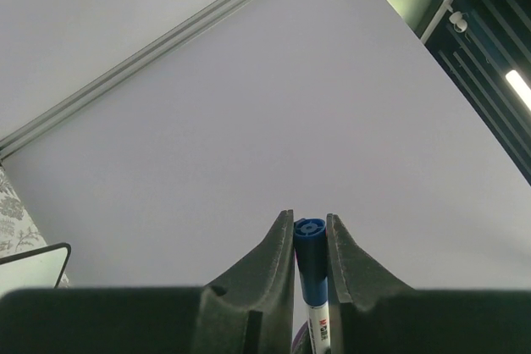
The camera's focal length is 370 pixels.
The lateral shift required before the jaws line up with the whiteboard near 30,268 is 33.3 cm left.
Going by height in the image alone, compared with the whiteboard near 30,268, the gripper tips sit higher.
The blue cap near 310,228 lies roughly 1.4 cm from the fingertips.
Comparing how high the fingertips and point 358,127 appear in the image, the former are lower.
